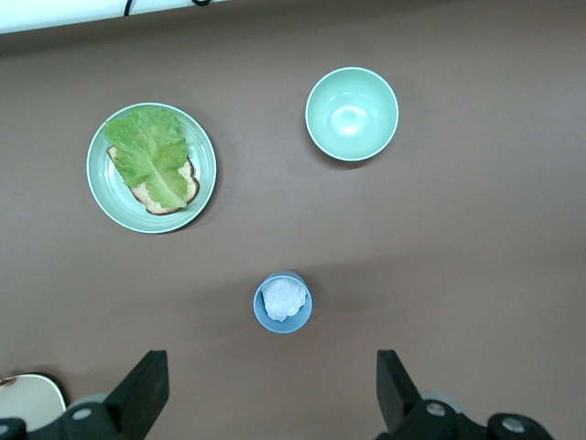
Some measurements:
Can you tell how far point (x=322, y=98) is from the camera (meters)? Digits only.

0.540

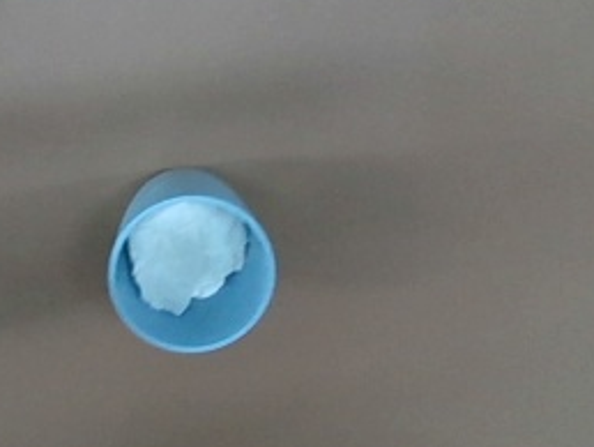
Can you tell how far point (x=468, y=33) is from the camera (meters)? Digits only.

0.519

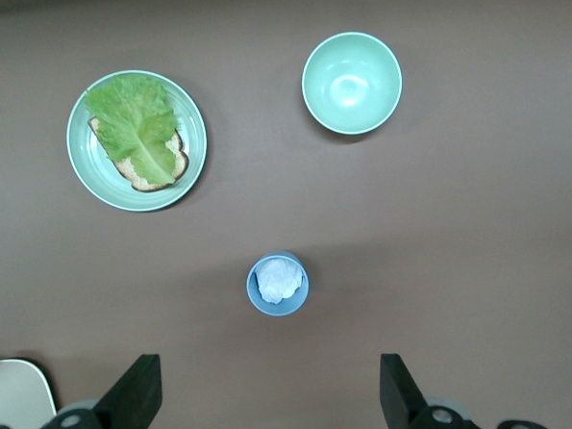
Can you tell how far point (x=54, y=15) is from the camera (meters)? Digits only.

0.552

